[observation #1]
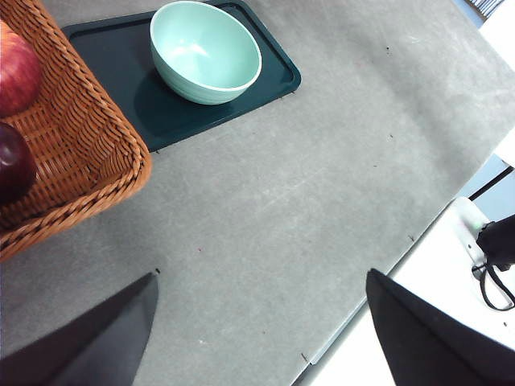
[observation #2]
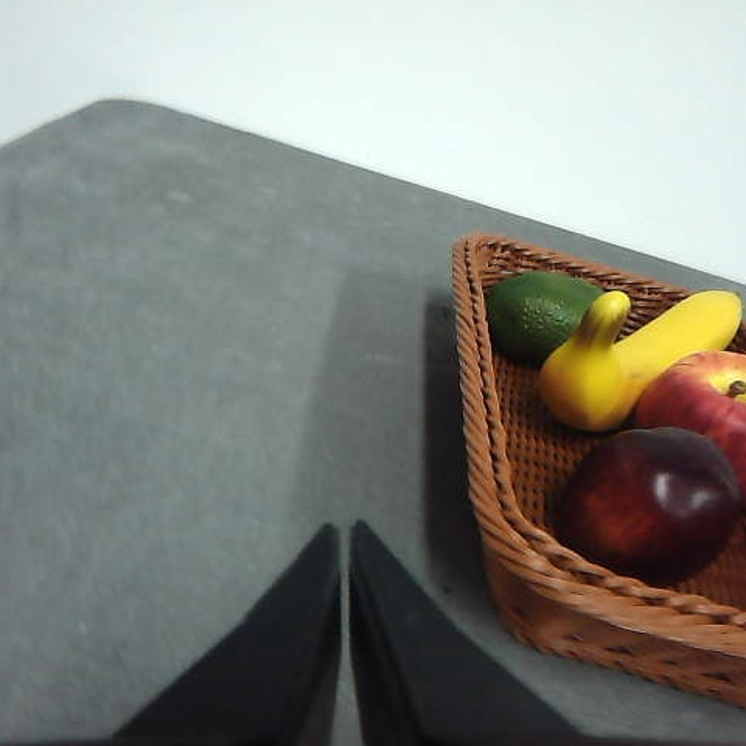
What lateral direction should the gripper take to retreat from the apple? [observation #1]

Right.

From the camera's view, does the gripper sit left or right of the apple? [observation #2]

Left.

